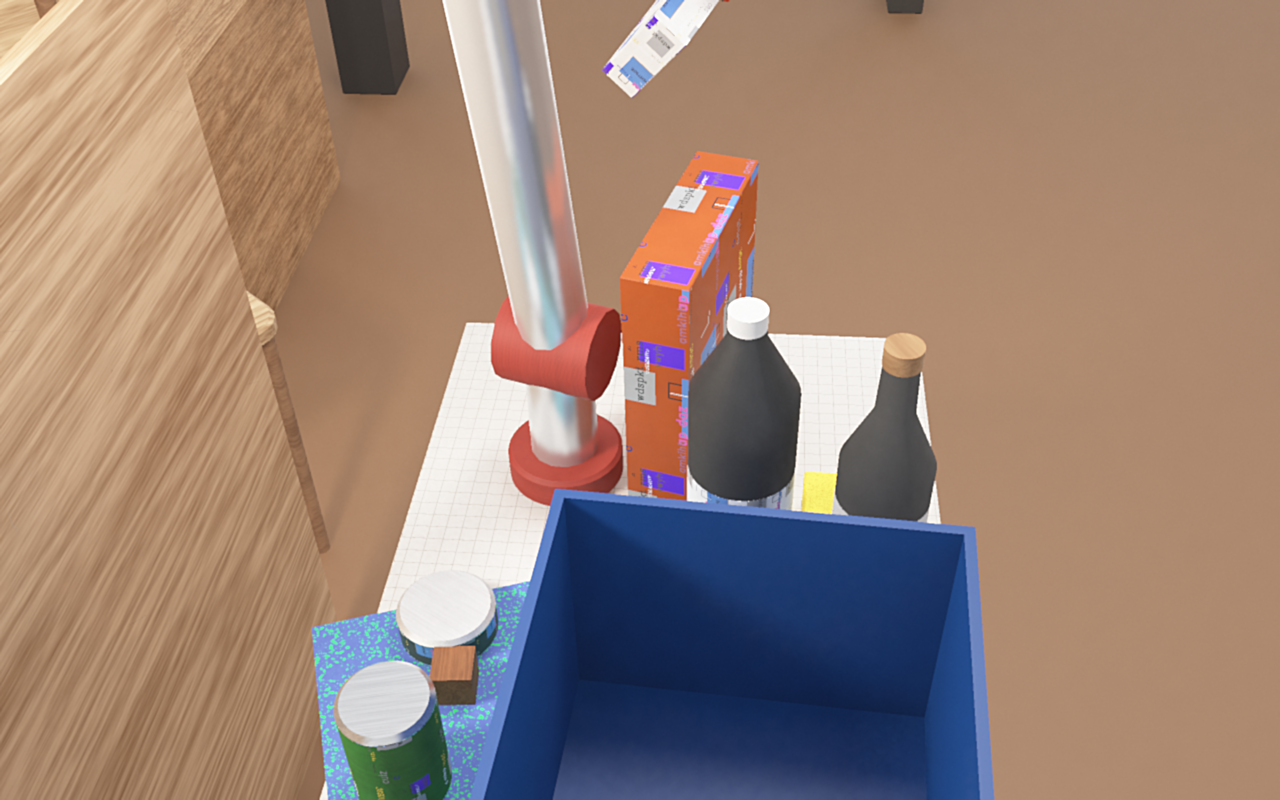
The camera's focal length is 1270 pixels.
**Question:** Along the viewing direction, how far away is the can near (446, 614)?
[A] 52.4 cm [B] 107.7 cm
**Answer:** B

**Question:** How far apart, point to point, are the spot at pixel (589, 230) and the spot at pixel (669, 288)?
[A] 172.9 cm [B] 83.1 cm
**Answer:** A

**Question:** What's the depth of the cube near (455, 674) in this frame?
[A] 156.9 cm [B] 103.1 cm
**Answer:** B

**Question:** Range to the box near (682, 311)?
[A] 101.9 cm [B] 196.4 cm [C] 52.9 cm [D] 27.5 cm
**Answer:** A

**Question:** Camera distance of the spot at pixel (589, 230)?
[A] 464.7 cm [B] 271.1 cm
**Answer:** B

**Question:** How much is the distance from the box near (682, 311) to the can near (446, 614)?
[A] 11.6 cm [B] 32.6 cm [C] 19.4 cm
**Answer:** B

